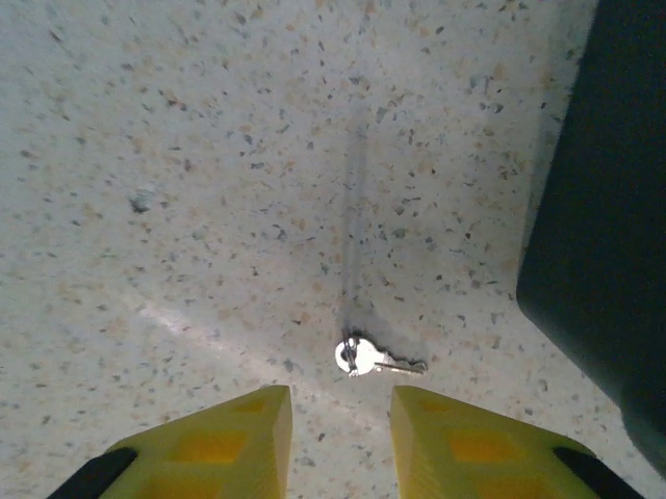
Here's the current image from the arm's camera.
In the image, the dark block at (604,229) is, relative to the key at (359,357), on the right.
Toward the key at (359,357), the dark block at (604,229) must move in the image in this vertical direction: down.
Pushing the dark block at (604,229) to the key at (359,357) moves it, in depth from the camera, farther
